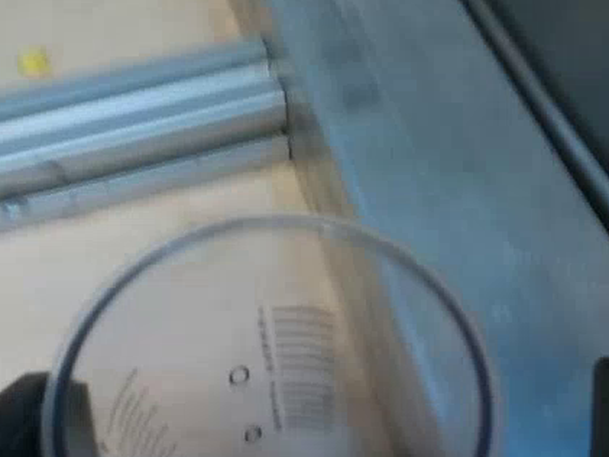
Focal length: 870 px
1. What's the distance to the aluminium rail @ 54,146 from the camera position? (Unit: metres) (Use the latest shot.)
0.242m
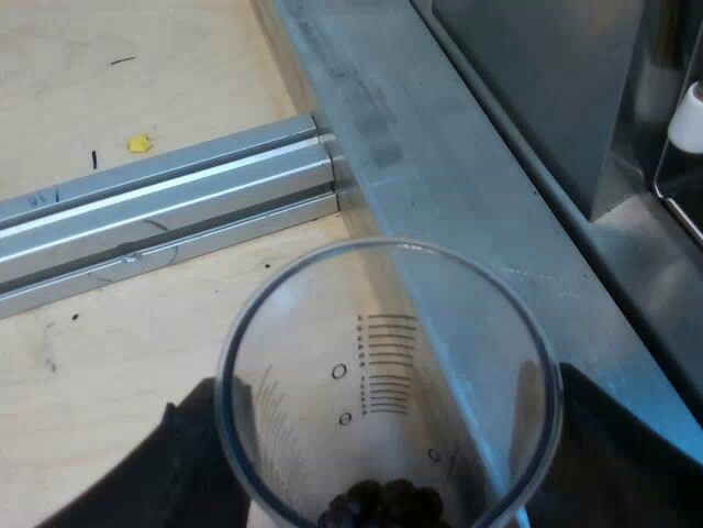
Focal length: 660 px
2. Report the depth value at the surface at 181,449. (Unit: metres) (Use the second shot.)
0.092m
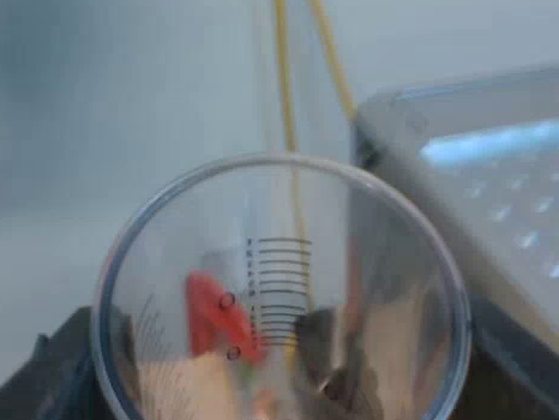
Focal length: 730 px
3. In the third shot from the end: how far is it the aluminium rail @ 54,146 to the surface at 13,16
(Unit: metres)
0.103m
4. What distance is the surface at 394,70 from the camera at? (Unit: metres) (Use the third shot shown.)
1.068m
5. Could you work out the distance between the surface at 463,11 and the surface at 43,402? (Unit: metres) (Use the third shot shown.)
1.047m
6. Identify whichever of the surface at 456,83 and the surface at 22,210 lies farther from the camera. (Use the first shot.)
The surface at 22,210
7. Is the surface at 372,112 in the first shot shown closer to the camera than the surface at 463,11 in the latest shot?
Yes
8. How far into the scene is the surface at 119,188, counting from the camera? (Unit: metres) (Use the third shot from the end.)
0.259m
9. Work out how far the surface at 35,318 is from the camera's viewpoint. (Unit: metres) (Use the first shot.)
0.242m
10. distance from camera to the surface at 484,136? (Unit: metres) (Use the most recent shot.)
0.344m
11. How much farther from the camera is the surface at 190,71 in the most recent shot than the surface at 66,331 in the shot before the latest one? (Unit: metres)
0.766m
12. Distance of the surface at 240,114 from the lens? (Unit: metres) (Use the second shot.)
0.311m
